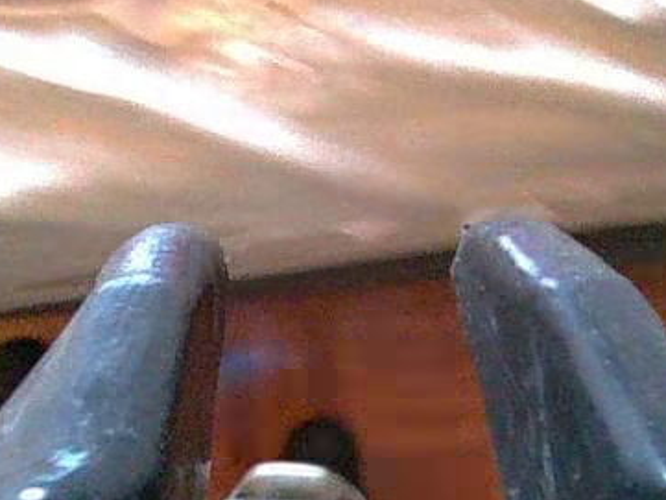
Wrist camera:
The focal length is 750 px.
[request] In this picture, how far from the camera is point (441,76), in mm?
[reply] I'd estimate 279 mm.
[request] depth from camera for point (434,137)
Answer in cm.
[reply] Roughly 29.3 cm from the viewpoint.
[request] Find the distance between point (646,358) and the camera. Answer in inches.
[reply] The depth is 2.5 in.
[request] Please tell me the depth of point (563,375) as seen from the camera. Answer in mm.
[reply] Roughly 65 mm.
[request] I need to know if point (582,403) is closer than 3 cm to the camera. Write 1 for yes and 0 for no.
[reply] 0
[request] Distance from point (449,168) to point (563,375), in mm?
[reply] 242 mm or so.
